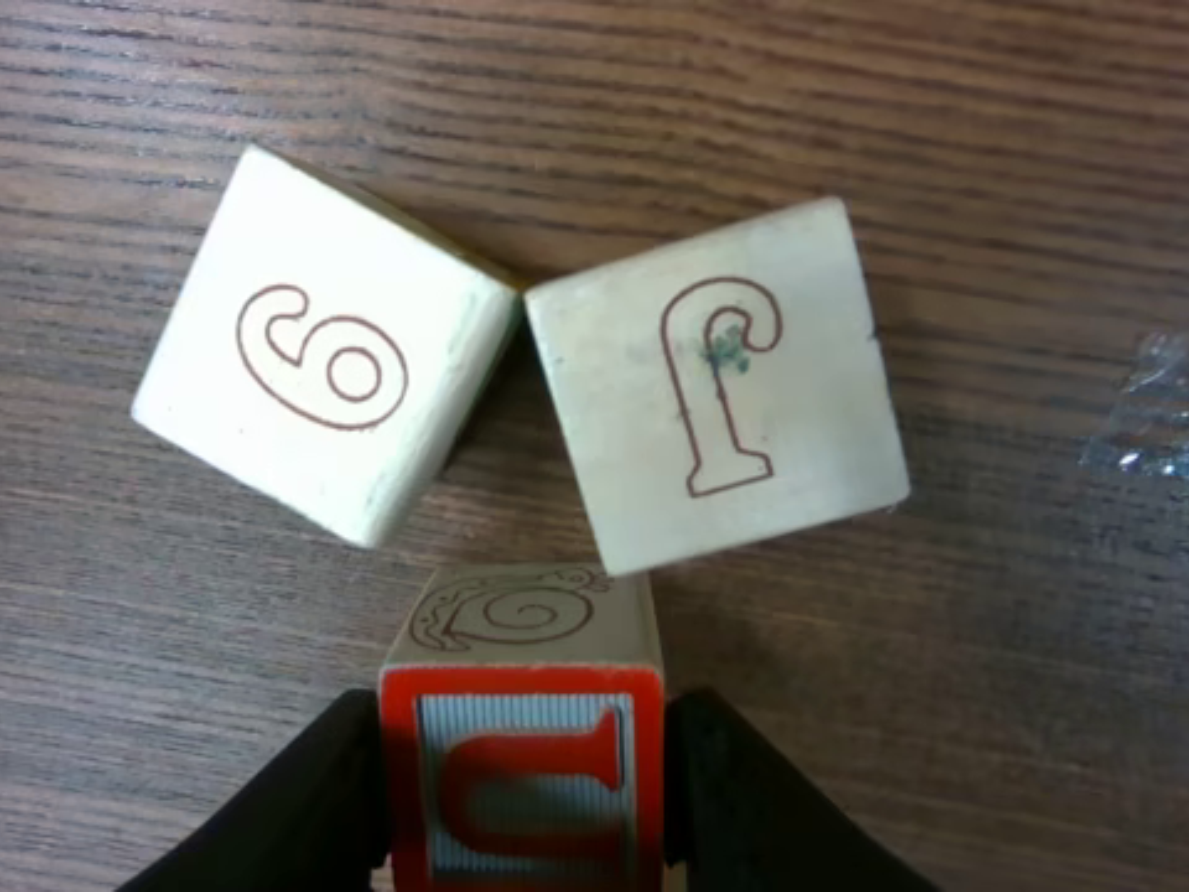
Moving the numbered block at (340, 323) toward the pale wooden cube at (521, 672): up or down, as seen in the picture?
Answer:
down
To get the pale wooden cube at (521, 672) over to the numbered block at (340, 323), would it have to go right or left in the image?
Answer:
left
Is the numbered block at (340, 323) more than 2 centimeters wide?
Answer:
Yes
